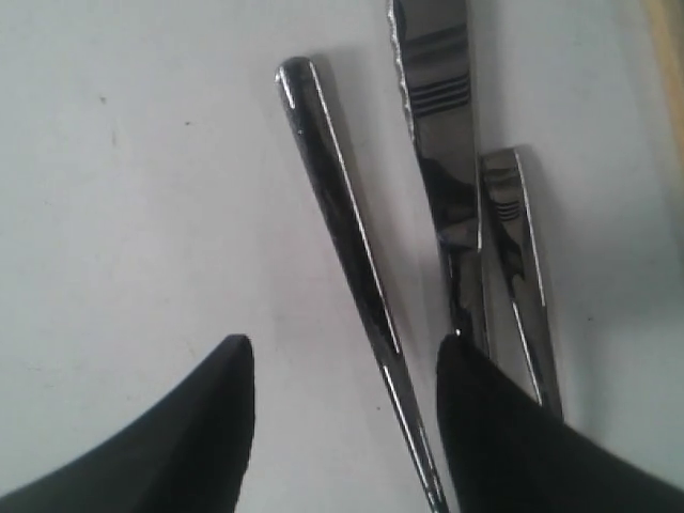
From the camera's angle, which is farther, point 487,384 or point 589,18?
point 589,18

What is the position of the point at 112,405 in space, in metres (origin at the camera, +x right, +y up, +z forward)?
(-0.062, -0.047, 0.145)

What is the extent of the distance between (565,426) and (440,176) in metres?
0.063

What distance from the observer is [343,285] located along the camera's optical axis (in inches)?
5.38

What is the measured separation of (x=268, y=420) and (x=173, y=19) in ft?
0.349

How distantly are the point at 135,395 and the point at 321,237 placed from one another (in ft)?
0.224

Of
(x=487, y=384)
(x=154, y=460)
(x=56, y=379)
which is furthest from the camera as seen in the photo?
(x=56, y=379)

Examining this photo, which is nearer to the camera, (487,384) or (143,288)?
(487,384)

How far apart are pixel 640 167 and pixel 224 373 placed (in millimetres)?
109

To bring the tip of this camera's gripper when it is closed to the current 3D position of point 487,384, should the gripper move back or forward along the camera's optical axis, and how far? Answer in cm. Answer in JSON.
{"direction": "back", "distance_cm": 2.7}

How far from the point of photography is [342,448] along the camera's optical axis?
0.154 meters

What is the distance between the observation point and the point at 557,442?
0.075m

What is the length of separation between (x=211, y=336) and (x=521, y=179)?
0.292 feet

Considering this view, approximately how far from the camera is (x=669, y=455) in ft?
0.531

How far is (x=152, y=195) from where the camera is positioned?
12.6 cm

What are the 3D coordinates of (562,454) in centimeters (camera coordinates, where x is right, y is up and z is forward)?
(3.0, -3.0, 7.2)

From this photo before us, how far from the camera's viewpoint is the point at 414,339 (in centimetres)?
14.3

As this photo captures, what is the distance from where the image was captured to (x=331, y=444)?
0.153 meters

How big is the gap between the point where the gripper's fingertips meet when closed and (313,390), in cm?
3.1

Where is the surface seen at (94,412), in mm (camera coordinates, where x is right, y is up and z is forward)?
(-67, -49, 146)

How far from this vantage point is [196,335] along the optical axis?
0.458 ft

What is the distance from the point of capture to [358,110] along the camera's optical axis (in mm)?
122

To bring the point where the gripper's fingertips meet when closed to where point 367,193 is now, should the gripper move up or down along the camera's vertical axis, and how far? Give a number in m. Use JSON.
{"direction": "up", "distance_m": 0.041}

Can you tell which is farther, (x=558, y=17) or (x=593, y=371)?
(x=593, y=371)

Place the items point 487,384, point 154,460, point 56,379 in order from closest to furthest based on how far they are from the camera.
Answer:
1. point 154,460
2. point 487,384
3. point 56,379

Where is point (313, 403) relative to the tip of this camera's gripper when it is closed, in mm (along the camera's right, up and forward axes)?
(-9, -16, 29)
